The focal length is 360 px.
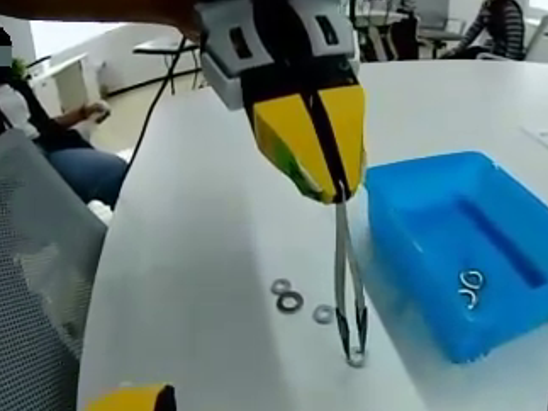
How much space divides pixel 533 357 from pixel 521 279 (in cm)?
7.2

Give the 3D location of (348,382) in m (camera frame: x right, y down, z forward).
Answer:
(0.040, 0.105, 0.191)

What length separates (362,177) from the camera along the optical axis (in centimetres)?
14.0

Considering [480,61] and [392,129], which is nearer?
[392,129]

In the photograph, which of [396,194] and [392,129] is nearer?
[396,194]

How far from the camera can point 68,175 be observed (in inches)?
44.44

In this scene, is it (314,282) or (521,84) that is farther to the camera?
(521,84)

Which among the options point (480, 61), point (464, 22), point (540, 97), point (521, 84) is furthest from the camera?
point (464, 22)

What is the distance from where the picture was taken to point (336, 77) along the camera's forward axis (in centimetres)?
15.4

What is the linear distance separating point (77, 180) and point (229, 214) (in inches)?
40.32

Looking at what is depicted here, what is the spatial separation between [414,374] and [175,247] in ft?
0.768

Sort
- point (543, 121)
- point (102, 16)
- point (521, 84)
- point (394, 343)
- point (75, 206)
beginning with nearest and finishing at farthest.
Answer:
point (394, 343) → point (102, 16) → point (75, 206) → point (543, 121) → point (521, 84)

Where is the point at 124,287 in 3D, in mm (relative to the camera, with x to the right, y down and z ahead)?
(-135, 68, 292)

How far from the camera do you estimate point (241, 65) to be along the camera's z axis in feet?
0.510

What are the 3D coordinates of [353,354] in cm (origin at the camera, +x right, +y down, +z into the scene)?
(4.7, 9.3, 20.7)

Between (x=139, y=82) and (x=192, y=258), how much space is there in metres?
4.582

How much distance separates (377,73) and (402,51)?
194.6 centimetres

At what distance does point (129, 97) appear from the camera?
13.206 ft

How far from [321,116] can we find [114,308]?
0.769 ft

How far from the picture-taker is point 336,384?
192 mm

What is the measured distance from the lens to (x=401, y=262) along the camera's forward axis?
24.1 cm

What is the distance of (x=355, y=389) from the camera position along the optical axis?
186mm

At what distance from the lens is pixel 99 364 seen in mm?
228
